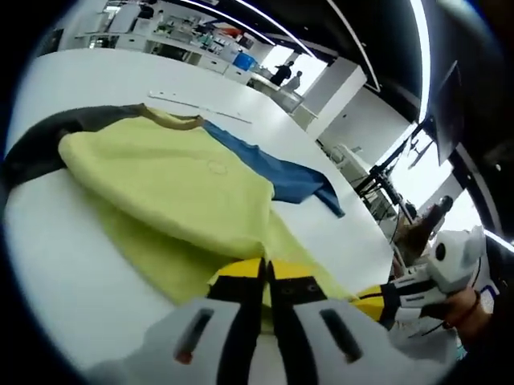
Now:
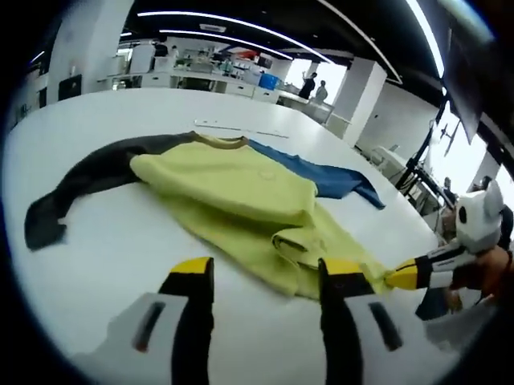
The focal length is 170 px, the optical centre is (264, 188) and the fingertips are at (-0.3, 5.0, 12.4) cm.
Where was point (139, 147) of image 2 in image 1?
[76, 122]
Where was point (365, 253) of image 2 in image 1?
[321, 272]
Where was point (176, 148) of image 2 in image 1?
[116, 124]
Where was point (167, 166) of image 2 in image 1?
[98, 150]
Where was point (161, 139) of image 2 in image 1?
[103, 111]
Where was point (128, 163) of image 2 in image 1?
[58, 144]
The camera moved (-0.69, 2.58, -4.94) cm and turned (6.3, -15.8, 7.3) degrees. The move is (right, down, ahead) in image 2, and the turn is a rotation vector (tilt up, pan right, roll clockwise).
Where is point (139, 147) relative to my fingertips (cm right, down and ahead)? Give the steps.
Same point in image 1: (76, 122)
Lens distortion: too large to triangulate
Depth ≈ 20.6 cm
Right of the camera ≈ -19.5 cm
Down from the camera ≈ -6.4 cm
From the fingertips = (right, down, depth) − fingertips = (-19.5, -6.4, 20.6) − (-0.3, 5.0, 12.4) = (-19.2, -11.4, 8.2) cm
Between the fingers? no
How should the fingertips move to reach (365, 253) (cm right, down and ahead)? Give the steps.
Same point in image 1: (321, 272)
Lens distortion: large, but it has little effect on this depth
Corrected for the turn = (321, 272) rotated by (-6.3, 15.8, -7.3) degrees = (402, 300)
Shift in y = 300 − 253 = 47 px
Pixels from centre = 300 − 188 = 112 px
Depth = (focal length × move down − pixels from centre × move ahead) ÷ shift = (170 × 2.58 − 112 × (-4.94)) ÷ 47 = (438.6 − (-553.28)) ÷ 47 = 991.88 ÷ 47 = 21.1 cm
Right of the camera ≈ 15.3 cm
Down from the camera ≈ 9.9 cm
From the fingertips = (right, down, depth) − fingertips = (15.3, 9.9, 21.1) − (-0.3, 5.0, 12.4) = (15.6, 4.9, 8.7) cm
Between the fingers? no
